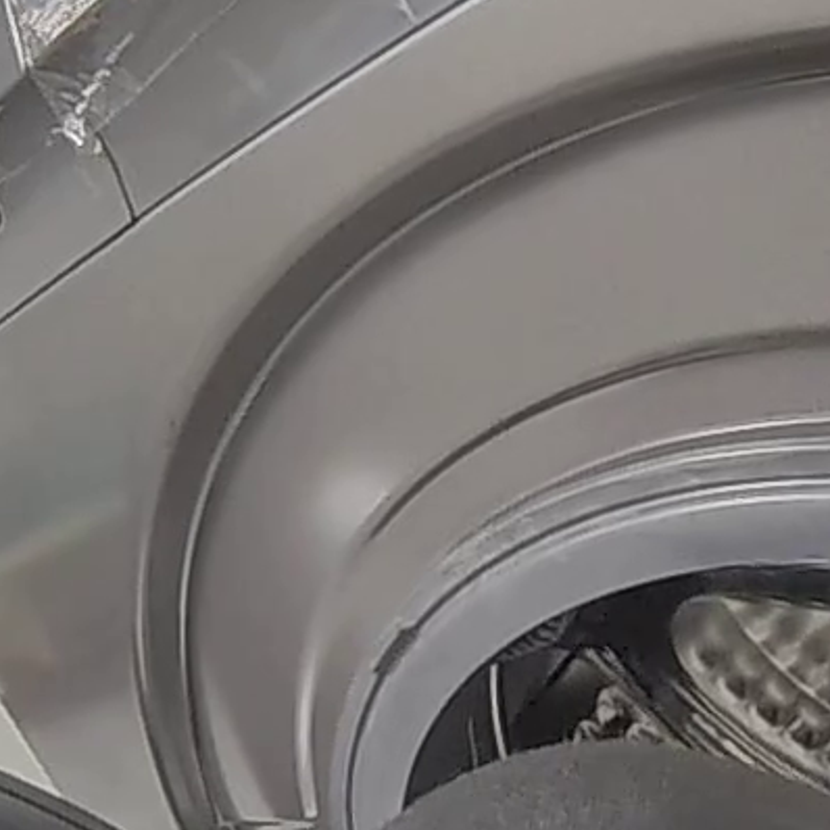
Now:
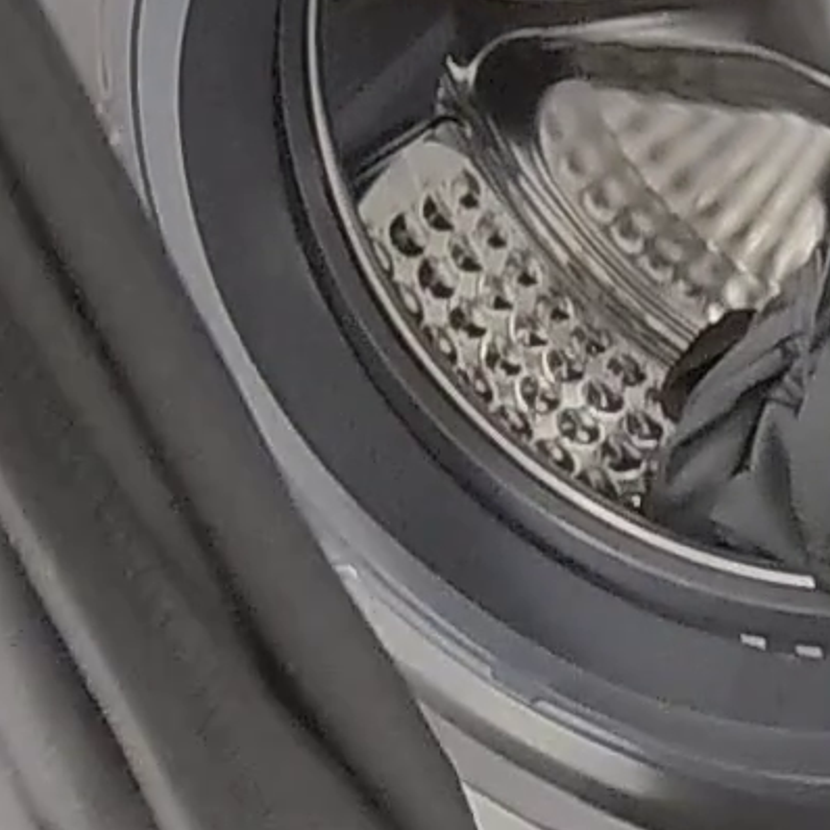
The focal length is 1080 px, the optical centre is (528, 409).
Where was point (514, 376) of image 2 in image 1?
out of view
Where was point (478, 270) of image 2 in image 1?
hidden
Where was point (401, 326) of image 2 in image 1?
out of view
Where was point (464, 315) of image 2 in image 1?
out of view
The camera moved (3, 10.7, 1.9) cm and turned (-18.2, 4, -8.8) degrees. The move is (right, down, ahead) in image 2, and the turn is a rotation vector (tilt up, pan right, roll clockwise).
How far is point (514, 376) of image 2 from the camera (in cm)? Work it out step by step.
Match in image 1: out of view, so can't triangulate
Estimated depth ≈ 58.1 cm
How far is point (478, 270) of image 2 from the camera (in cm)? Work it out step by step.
Match in image 1: hidden, so can't triangulate
Estimated depth ≈ 59.4 cm
